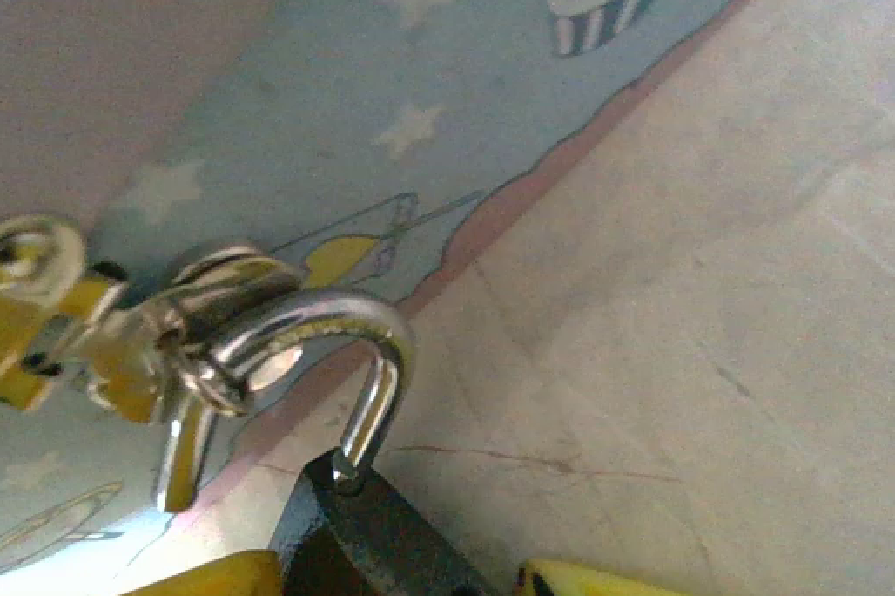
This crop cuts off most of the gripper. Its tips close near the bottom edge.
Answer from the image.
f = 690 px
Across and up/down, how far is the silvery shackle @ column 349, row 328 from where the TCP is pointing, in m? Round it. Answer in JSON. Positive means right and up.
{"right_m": -0.01, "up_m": 0.04}
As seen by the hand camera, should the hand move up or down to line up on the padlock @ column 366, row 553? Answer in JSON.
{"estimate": "up"}
